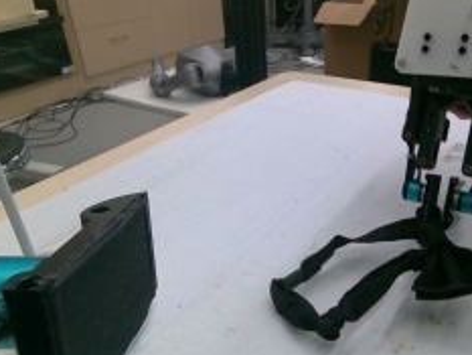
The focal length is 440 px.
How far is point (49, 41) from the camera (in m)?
2.432
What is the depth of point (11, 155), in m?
1.011
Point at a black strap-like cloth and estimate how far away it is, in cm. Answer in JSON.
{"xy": [458, 270], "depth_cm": 26.4}
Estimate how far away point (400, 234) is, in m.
0.308
